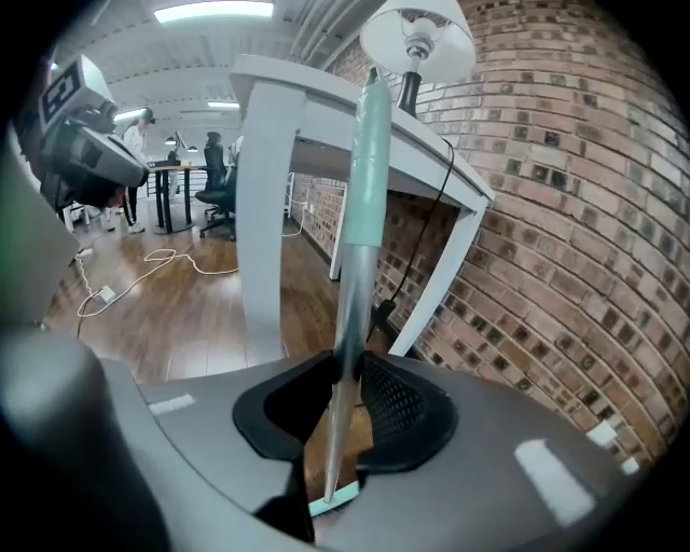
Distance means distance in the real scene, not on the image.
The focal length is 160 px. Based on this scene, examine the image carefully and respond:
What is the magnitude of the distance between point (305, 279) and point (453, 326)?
95.3 cm

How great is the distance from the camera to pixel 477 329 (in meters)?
0.443

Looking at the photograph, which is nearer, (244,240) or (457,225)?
(244,240)

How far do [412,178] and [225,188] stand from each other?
226.3 cm

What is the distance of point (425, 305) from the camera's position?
51.6cm

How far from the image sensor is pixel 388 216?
769 millimetres

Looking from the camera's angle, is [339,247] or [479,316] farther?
[339,247]

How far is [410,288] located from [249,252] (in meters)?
0.654

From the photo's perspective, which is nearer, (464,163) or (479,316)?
(464,163)

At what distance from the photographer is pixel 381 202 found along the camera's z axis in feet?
0.282

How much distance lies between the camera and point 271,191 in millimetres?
147

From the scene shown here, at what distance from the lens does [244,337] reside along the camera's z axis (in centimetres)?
63.5

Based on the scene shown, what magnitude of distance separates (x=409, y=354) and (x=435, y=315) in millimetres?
235

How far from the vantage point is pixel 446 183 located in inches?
10.02

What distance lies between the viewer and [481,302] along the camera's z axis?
0.434 meters

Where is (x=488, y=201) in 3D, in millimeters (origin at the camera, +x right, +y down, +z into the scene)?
(401, -202, 352)

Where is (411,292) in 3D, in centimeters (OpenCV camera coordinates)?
(28.4, 9.0, 68.7)

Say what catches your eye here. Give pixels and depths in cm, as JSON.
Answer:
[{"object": "broom handle", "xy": [364, 182], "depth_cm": 8.2}]
